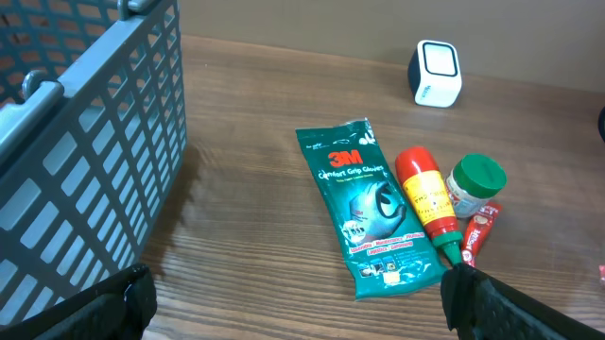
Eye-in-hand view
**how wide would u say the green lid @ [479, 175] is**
Probably around 0.063 m.

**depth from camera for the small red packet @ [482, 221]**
Its depth is about 0.462 m.

